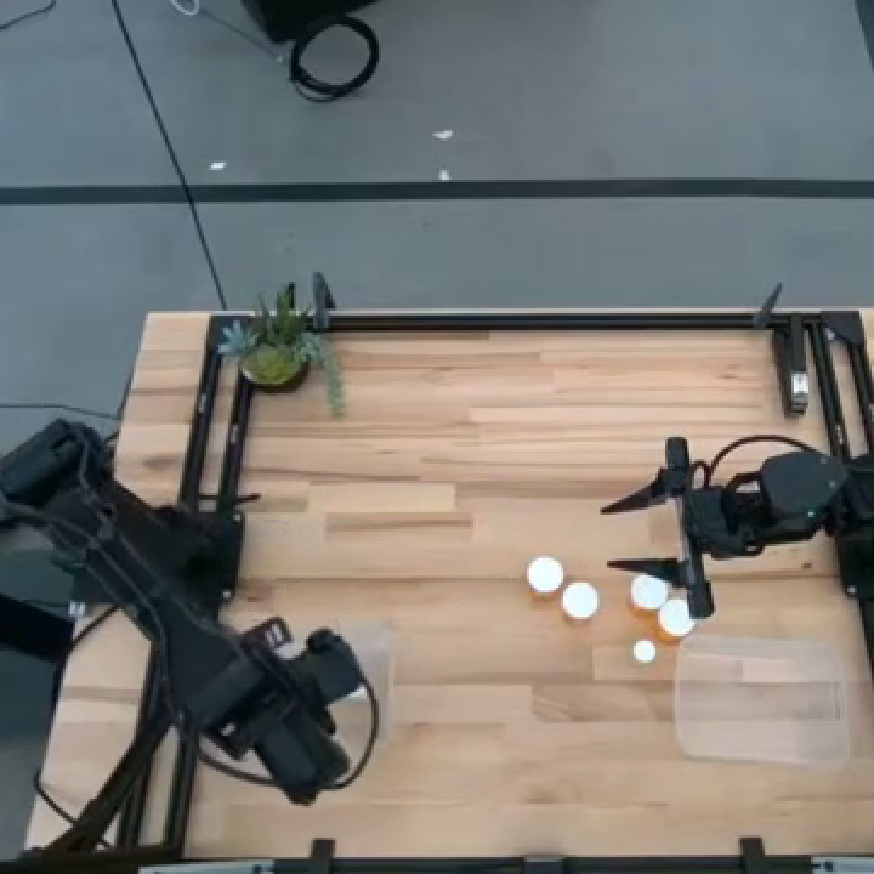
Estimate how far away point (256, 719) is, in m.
0.655
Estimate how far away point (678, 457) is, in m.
0.785
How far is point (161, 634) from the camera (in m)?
0.623
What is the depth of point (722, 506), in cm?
72.0
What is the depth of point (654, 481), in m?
0.791
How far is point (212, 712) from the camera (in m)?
0.618
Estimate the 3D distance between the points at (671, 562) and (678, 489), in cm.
8.1
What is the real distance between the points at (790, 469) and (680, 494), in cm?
13.2
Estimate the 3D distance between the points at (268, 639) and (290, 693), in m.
0.156
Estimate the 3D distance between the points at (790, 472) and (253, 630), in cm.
56.7
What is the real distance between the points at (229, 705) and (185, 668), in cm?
4.6
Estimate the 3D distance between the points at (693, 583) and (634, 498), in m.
0.105
